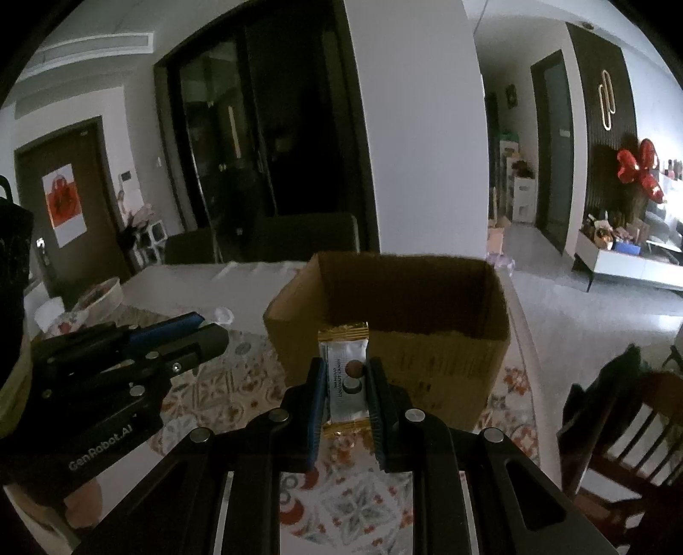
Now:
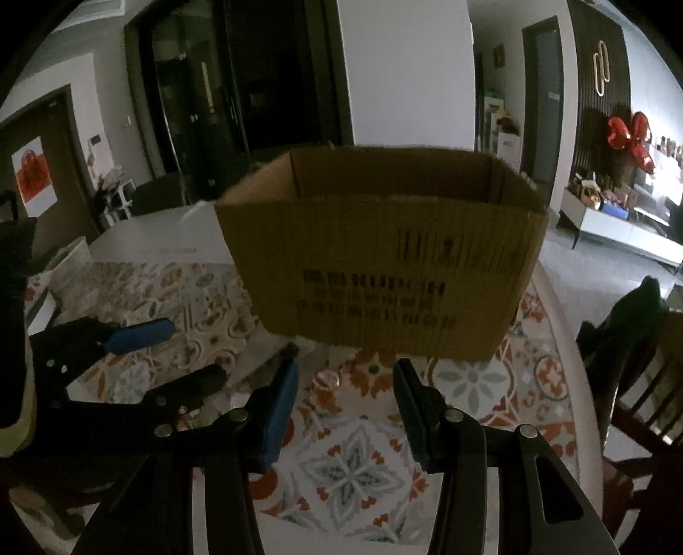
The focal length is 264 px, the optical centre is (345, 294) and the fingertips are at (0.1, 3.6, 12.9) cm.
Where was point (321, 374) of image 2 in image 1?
[340, 439]
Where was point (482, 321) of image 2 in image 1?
[461, 406]
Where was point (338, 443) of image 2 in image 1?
[350, 488]
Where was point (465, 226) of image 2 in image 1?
[443, 351]
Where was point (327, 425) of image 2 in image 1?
[343, 475]
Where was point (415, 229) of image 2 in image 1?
[408, 351]
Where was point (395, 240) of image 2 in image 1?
[395, 357]
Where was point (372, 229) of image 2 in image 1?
[379, 349]
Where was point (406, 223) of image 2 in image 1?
[402, 348]
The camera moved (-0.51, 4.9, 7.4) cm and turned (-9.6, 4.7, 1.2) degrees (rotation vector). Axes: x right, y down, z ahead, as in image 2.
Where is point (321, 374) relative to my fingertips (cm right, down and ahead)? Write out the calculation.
In image 1: (340, 439)
Lens distortion: too large to triangulate
Estimated depth: about 21.3 cm
Right of the camera: about -2.0 cm
Down from the camera: about 6.7 cm
Offset = (right, down, depth) - fingertips = (-2.0, 6.7, 21.3) - (0.1, 3.6, 12.9) = (-2.1, 3.1, 8.4) cm
Between the fingers? no
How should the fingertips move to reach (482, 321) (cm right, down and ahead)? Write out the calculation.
In image 1: (461, 406)
Lens distortion: too large to triangulate
Estimated depth: about 17.9 cm
Right of the camera: about 10.2 cm
Down from the camera: about 2.0 cm
Offset = (right, down, depth) - fingertips = (10.2, 2.0, 17.9) - (0.1, 3.6, 12.9) = (10.1, -1.6, 5.0) cm
Between the fingers? no
